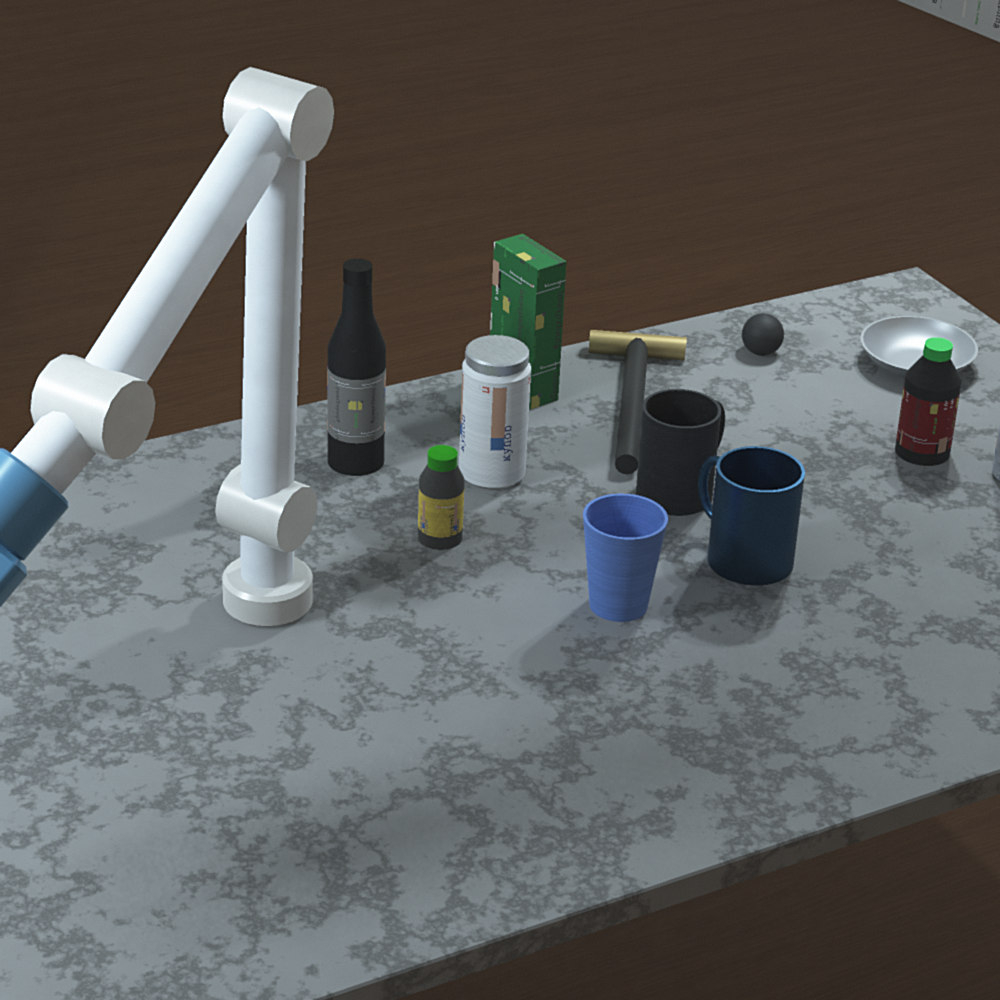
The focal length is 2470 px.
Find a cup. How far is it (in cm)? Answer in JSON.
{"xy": [622, 553], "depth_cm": 232.4}
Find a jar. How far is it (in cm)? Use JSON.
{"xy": [494, 412], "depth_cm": 251.7}
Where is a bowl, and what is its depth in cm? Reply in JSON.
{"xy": [908, 338], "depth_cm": 287.3}
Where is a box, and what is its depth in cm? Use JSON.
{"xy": [531, 308], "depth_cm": 265.6}
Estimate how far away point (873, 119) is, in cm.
512.5
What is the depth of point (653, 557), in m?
2.343
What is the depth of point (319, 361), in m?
4.159
